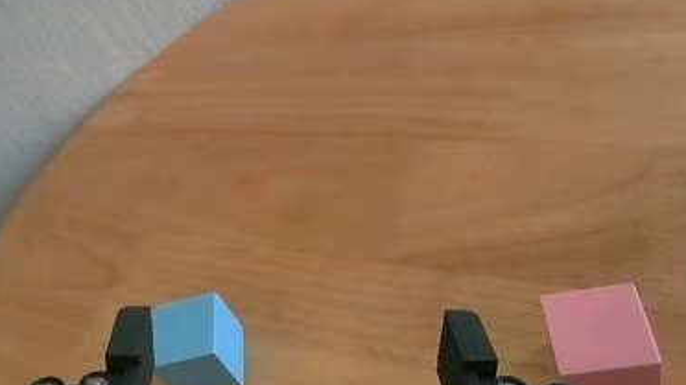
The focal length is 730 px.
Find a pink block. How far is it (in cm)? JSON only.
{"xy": [598, 325], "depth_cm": 23.4}
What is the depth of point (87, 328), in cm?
36.2
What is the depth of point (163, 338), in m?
0.300
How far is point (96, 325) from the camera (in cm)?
36.2
